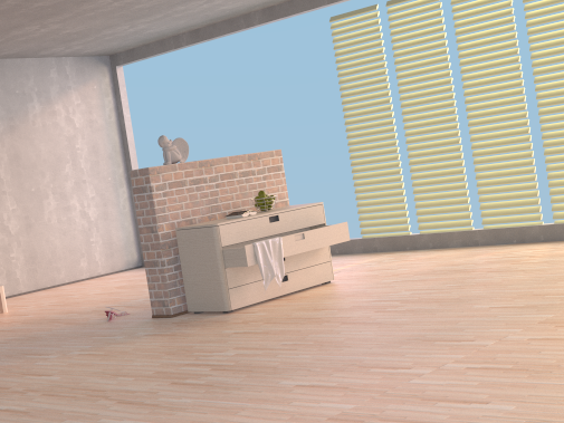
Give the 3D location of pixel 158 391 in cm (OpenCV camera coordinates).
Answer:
(-57, 82, 450)

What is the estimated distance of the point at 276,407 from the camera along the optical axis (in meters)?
3.88

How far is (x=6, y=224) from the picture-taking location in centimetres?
1010

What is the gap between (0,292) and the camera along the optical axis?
8.70 meters

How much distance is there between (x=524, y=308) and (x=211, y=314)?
90.2 inches

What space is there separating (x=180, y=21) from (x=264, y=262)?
3.88 meters

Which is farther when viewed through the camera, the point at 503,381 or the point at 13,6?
the point at 13,6

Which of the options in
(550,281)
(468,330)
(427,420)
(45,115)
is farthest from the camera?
(45,115)

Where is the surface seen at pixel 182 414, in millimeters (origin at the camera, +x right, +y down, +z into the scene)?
(-403, 822, 3986)

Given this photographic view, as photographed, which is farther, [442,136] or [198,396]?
[442,136]

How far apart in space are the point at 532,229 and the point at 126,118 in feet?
16.7

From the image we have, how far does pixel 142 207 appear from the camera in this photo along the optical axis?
689 centimetres

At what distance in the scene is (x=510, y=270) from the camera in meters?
6.76

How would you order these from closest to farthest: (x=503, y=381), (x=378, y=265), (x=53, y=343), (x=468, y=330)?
(x=503, y=381) < (x=468, y=330) < (x=53, y=343) < (x=378, y=265)

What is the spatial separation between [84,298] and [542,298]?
472 cm

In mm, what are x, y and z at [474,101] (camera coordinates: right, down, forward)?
(1600, -924, 8385)

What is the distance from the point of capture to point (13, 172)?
10.2 metres

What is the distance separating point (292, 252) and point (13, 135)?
4598mm

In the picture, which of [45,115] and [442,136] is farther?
[45,115]

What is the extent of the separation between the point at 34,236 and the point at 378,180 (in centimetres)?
374

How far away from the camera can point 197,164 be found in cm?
715

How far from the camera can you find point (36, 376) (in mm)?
5313

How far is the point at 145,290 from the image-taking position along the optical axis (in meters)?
8.84
